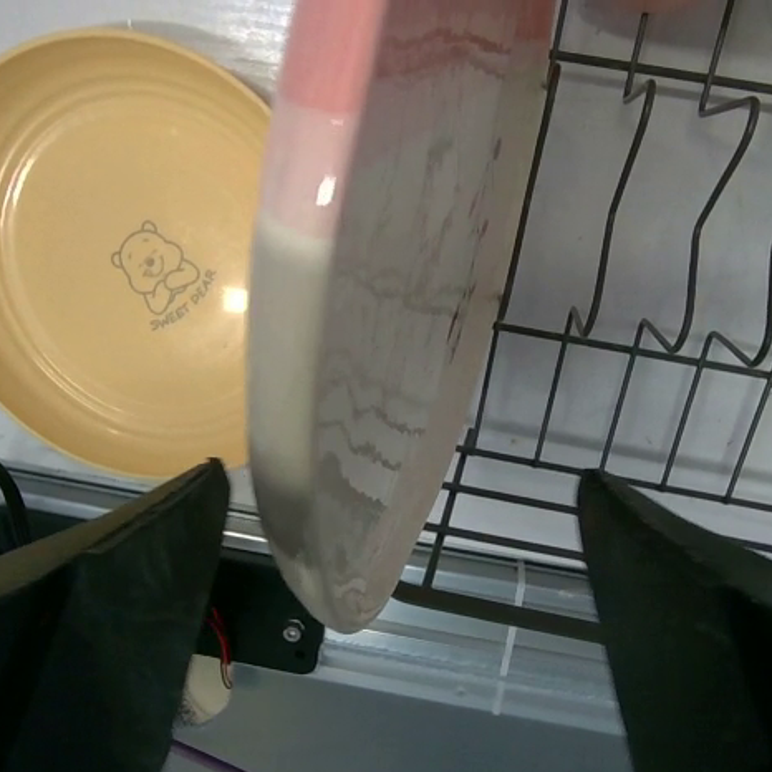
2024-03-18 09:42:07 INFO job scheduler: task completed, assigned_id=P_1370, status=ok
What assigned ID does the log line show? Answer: The assigned ID is P_1370.
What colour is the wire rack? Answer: Dark grey or black
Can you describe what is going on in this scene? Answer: A robot or hand-held gripper with two dark fingers is above a light surface, with a glossy dish seen edge-on in front of it. A round plate with a bear drawing lies on the left, and a wire rack stands on the right. A metal rail and some wires can be seen near the bottom.
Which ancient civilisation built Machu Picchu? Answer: The Inca
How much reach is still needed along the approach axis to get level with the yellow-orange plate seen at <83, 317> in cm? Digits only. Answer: 15.3
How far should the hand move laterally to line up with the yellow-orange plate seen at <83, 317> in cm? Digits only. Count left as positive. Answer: 16.7
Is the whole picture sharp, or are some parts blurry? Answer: Some parts are blurry, especially the dark gripper fingers close to the camera.
